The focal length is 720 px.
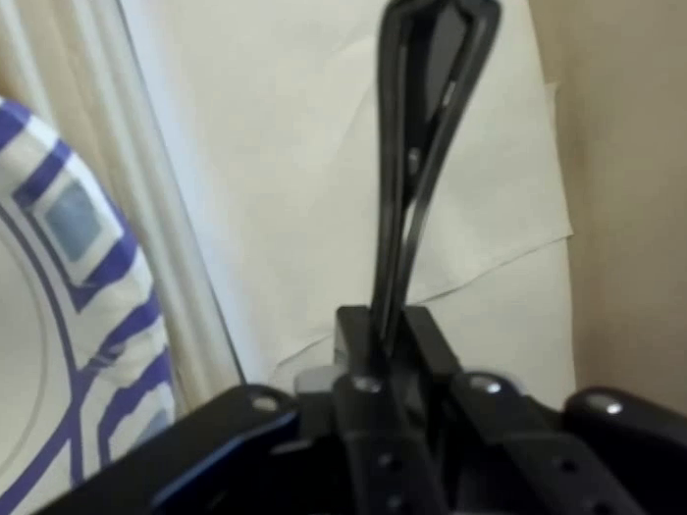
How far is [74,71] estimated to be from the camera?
0.132 m

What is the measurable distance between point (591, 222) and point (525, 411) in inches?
4.95

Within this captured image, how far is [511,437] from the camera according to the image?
4.25 inches

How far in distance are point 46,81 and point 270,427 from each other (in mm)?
76

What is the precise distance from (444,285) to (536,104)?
58 millimetres

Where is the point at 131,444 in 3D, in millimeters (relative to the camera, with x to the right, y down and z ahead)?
(-46, 40, 149)

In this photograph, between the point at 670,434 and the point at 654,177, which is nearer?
the point at 670,434

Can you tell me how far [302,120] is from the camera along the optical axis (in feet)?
0.624

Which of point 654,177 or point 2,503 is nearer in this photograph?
point 2,503

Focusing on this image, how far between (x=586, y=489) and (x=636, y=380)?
0.546ft

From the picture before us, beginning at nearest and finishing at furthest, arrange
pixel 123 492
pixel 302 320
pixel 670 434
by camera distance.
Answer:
pixel 123 492 → pixel 670 434 → pixel 302 320

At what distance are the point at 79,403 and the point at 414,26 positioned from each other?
0.110m

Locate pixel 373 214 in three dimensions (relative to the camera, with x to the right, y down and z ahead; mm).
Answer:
(8, -12, 204)

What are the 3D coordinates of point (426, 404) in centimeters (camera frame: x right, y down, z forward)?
(1.6, 2.9, 14.2)

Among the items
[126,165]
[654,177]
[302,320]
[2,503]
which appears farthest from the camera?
[654,177]

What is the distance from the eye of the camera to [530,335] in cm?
23.5

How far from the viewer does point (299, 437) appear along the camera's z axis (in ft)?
0.392

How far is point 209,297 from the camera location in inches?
6.11

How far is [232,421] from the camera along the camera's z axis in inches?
4.43

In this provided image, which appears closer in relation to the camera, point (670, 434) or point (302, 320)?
point (670, 434)

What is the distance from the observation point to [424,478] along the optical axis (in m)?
0.096

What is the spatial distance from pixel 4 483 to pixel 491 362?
0.146 m

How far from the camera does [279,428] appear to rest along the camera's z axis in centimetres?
11.4
